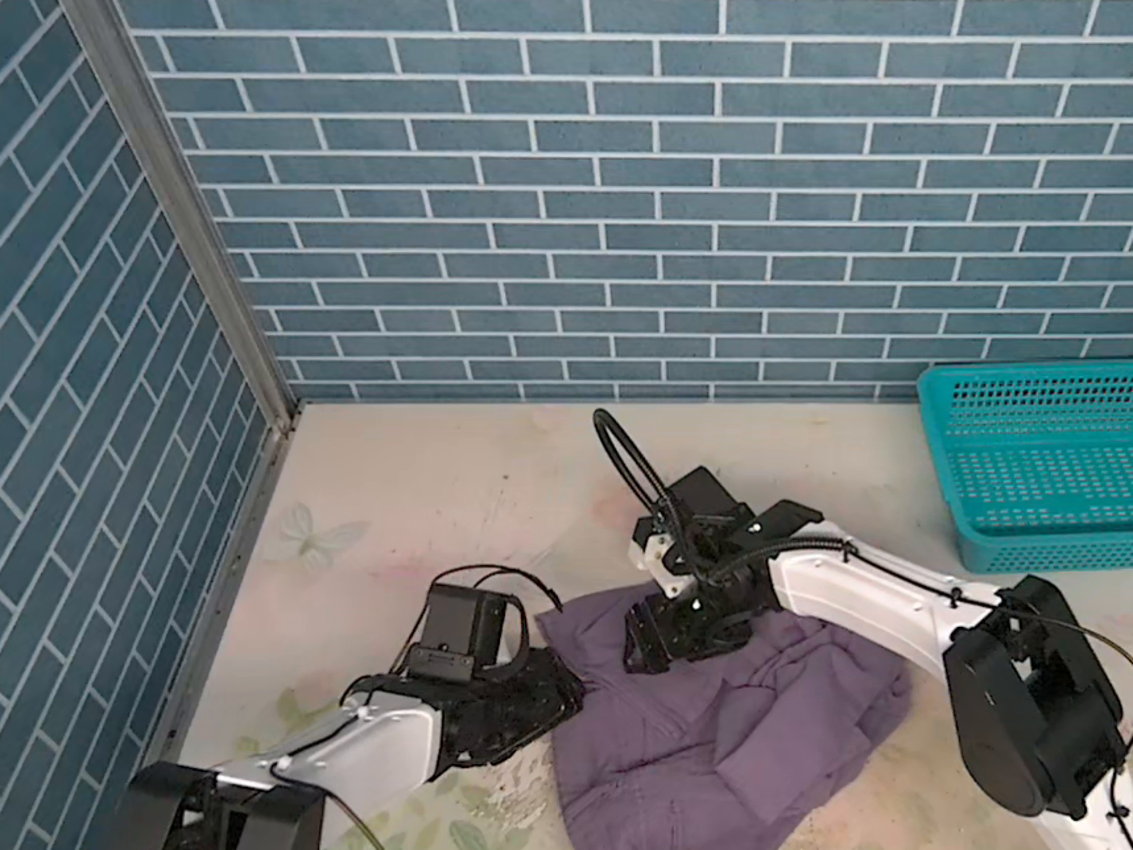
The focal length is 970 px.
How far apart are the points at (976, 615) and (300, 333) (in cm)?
91.9
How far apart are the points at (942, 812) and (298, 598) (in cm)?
71.3
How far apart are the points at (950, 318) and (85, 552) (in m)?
0.94
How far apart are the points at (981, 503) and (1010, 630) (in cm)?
51.9
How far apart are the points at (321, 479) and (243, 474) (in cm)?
11.0
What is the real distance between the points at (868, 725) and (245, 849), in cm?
59.0
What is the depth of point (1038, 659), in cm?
66.2
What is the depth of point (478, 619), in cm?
75.7
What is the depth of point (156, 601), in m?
1.00
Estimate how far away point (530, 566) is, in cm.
107.8
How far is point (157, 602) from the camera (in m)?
1.00
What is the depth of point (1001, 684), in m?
0.59
